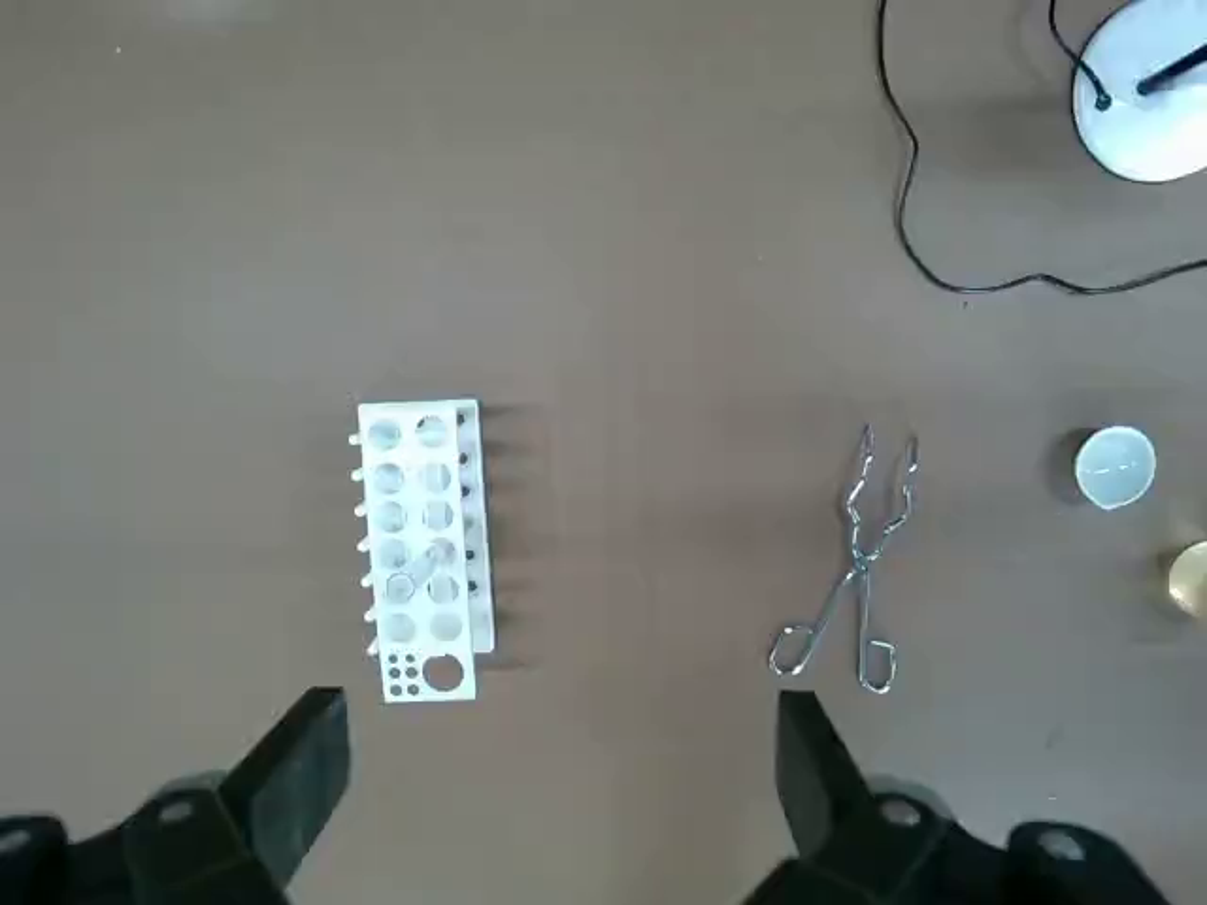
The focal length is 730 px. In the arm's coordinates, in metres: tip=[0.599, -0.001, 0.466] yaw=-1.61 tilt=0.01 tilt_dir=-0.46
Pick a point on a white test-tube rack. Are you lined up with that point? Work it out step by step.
White test-tube rack: at (425, 547)
Spot straight below the gripper: (603, 459)
Error right in the picture ≈ -0.130 m
Error up in the picture ≈ -0.053 m
Picture right, in the arm's axes = (cos(yaw), sin(yaw)) = (cos(-1.61), sin(-1.61)) = (-0.039, -0.999)
Picture up, in the arm's axes = (-sin(yaw), cos(yaw)) = (0.999, -0.039)
Move = error right × picture right + error up × picture up = -0.130 × (-0.039, -0.999) + (-0.053) × (0.999, -0.039) = (-0.048, 0.132) m
New position = tip + move = (0.599, -0.001) + (-0.048, 0.132) = (0.551, 0.131) m
Length of the move = √((-0.048)² + 0.132²) = 0.140 m
Lined up (within 0.02 m)? 0.140 ≥ 0.02, so no
